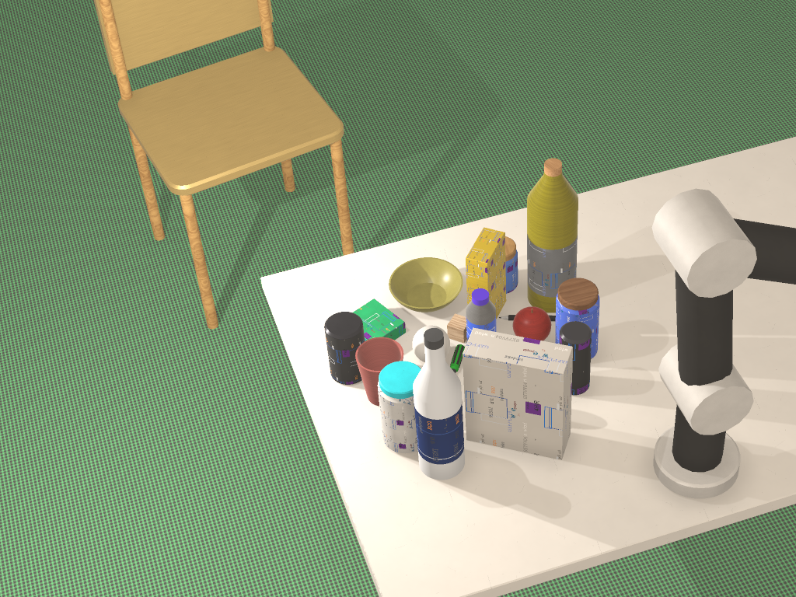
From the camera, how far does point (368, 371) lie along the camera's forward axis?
8.213 feet

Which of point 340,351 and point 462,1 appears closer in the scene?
point 340,351

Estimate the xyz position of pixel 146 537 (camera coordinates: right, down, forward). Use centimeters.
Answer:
(-54.7, 52.0, 326.9)

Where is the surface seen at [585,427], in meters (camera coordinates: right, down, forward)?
(0.314, 0.217, 2.515)

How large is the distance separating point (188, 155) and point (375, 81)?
1071 millimetres

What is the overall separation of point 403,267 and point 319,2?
2161mm

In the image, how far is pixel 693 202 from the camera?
2072 mm

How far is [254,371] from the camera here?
3.60 metres

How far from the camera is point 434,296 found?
9.045ft

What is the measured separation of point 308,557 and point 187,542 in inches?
10.59

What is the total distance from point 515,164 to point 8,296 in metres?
1.39

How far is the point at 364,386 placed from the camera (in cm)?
256.0

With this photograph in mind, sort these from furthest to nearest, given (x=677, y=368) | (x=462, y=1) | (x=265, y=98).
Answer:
(x=462, y=1) > (x=265, y=98) > (x=677, y=368)

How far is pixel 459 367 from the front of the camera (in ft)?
8.60

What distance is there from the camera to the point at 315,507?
330.0 cm

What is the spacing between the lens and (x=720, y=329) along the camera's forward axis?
216.1 centimetres

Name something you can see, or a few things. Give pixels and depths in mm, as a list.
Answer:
- bowl (426,284): 2781 mm
- block (457,328): 2655 mm

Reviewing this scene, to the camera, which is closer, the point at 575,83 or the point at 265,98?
the point at 265,98
